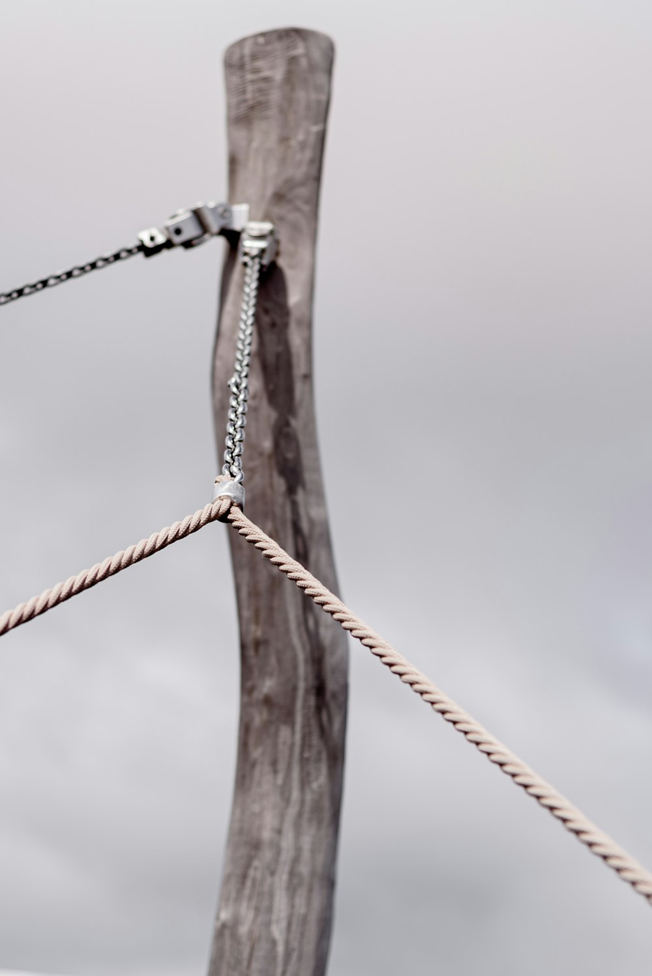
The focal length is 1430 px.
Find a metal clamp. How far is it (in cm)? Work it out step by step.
Position in the image: (194, 227)
Edges: (141, 243), (248, 209)
Size in pixels = √((248 - 141)² + (243 - 209)²) = 112 px
True size ≈ 14.0 cm
Distance from the camera = focal length · true size / size in pixels = 1430 · 14.0 / 112 = 178.8 cm
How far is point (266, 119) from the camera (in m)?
1.82
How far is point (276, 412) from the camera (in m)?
1.79
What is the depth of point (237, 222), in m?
1.79
